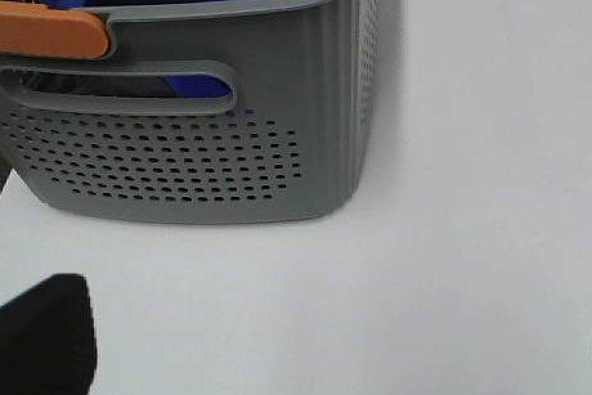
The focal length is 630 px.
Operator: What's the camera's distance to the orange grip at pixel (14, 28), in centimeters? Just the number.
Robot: 28.2
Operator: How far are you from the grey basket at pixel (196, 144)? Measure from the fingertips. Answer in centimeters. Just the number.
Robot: 25.1
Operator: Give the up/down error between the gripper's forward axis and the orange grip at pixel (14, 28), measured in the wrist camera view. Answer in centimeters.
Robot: 2.2 up
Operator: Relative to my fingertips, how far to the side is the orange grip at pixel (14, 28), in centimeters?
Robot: 14.3 to the left
